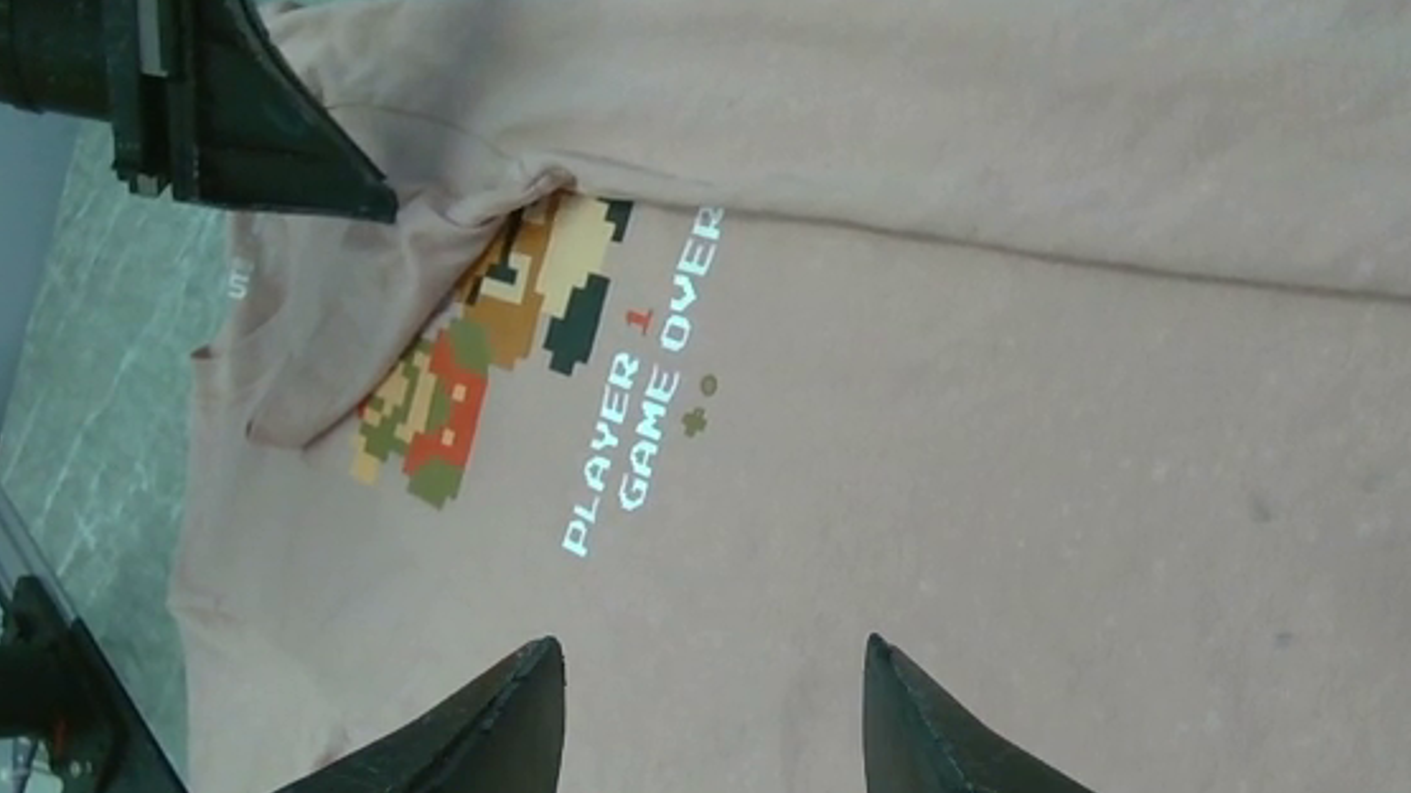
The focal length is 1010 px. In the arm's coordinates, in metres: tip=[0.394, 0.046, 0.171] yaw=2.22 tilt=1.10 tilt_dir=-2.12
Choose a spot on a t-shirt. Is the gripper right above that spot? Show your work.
T-shirt: pixel (1056, 329)
Where the gripper would land: (1066, 656)
Gap right in the picture ≈ 0.000 m
Gap up in the picture ≈ 0.091 m
Picture right, in the arm's axes = (cos(yaw), sin(yaw)) = (cos(2.22), sin(2.22)) = (-0.605, 0.797)
Picture up, in the arm's axes = (-sin(yaw), cos(yaw)) = (-0.797, -0.605)
Move = gap right · picture right + gap up · picture up = 0.000 · (-0.605, 0.797) + 0.091 · (-0.797, -0.605) = (-0.073, -0.055) m
Goal = tip + move = (0.394, 0.046) + (-0.073, -0.055) = (0.321, -0.009) m
Length of the move = √((-0.073)² + (-0.055)²) = 0.091 m
Lined up (within 0.02 m)? 0.091 ≥ 0.02, so no
